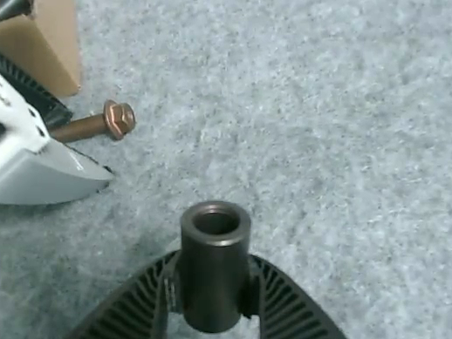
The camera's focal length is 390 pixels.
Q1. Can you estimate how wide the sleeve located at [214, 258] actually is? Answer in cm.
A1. About 2.1 centimeters

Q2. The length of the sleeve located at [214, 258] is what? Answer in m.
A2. About 0.040 meters

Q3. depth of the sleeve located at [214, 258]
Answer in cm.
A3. About 10.4 centimeters

